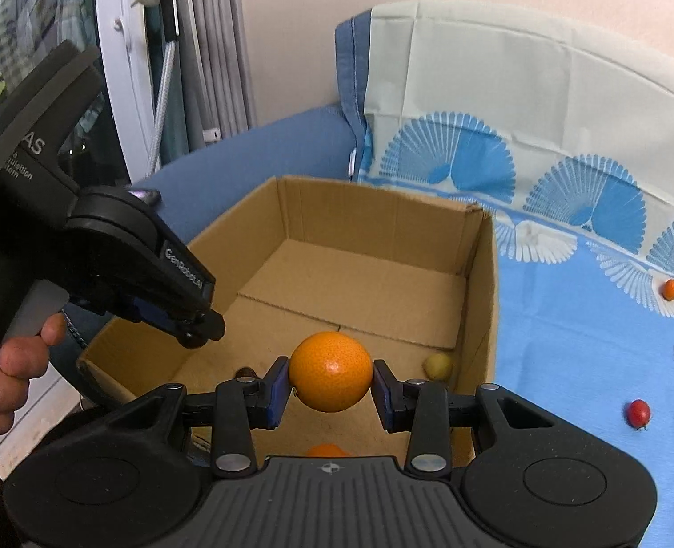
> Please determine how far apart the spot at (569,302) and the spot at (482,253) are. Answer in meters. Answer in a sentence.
In the real scene, the spot at (569,302) and the spot at (482,253) are separated by 0.20 meters, point to point.
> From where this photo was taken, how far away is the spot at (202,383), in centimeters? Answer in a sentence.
Along the camera's viewing axis, the spot at (202,383) is 29 centimeters out.
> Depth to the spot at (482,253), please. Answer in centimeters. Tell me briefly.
The spot at (482,253) sits 33 centimeters from the camera.
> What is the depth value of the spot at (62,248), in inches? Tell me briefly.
The spot at (62,248) is at a depth of 4 inches.
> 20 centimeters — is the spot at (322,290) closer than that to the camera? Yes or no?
No.
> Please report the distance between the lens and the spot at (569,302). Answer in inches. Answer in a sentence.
The camera is separated from the spot at (569,302) by 15 inches.
